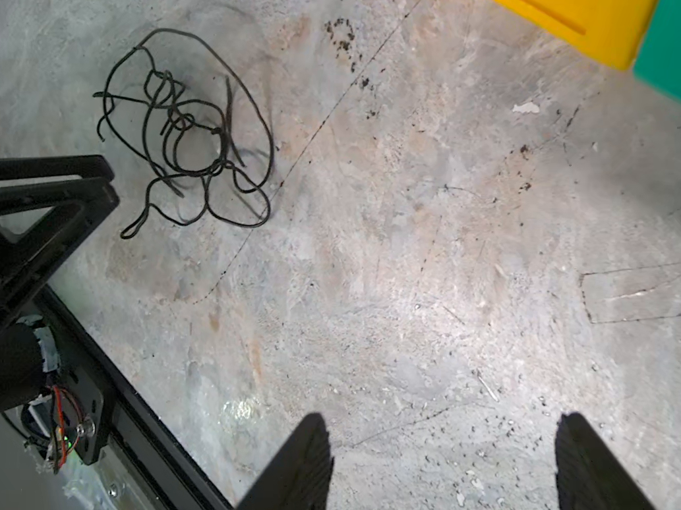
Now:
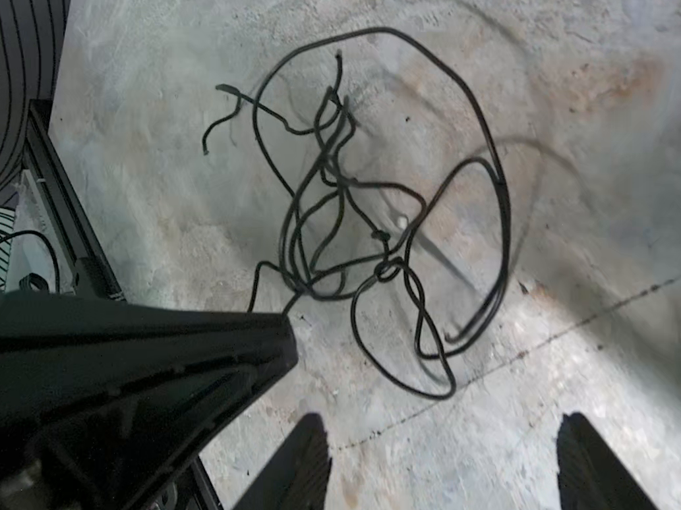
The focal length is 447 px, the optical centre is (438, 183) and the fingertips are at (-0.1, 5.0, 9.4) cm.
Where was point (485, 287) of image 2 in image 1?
[266, 152]
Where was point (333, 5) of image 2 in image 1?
[167, 23]
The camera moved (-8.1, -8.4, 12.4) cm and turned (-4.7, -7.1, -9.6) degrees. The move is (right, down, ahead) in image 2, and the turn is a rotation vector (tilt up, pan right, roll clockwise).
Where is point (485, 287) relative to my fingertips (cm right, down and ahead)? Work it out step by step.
In image 1: (266, 152)
Lens distortion: small
Corrected for the turn = (266, 152) rotated by (4.7, 7.1, 9.6) degrees = (335, 94)
Disparity in y = 94 − 287 = -193 px
Pixels from centre = 94 − 183 = -89 px
Depth = (focal length × move down − pixels from centre × move ahead) / disparity = (447 × (-8.4) − (-89) × 12.4) / (-193) = (-3754.8 − (-1103.6)) / (-193) = -2651.2 / (-193) = 13.7 cm
Right of the camera ≈ 1.4 cm
Down from the camera ≈ 3.0 cm
From the fingertips = (right, down, depth) − fingertips = (1.4, 3.0, 13.7) − (-0.1, 5.0, 9.4) = (1.5, -2.0, 4.3) cm
Between the fingers? no
